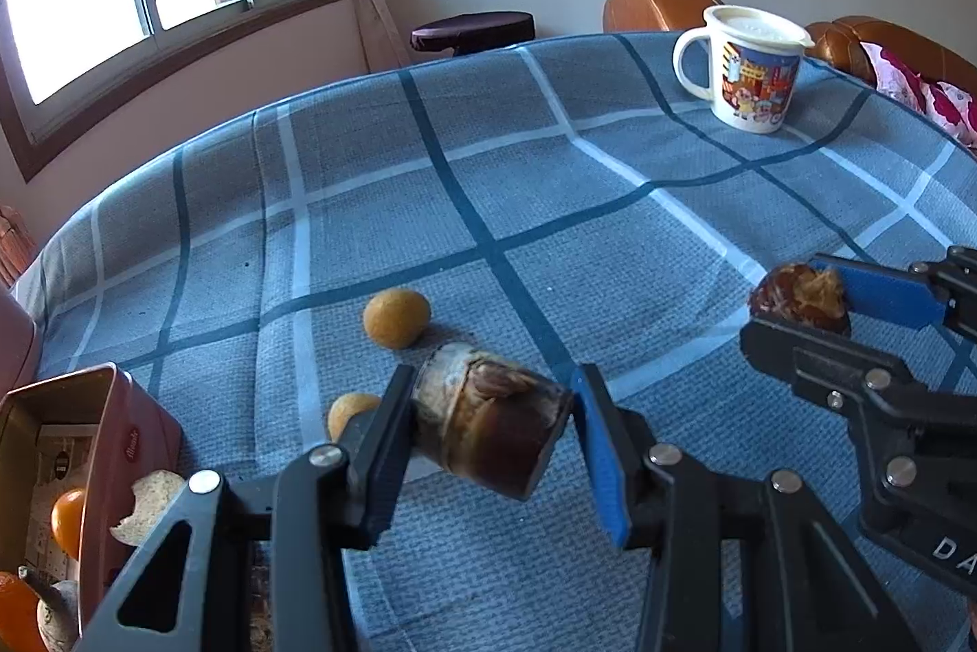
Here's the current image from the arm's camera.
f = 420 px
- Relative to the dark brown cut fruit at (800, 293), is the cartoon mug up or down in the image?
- up
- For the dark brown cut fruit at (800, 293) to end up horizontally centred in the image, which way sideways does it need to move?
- left
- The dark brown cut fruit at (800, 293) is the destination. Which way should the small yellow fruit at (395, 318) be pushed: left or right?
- right
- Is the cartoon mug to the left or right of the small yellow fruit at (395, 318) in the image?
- right
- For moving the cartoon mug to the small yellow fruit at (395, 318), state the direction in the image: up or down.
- down
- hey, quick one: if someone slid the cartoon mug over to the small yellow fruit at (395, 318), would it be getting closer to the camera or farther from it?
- closer
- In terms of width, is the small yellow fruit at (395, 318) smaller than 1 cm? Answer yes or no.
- no
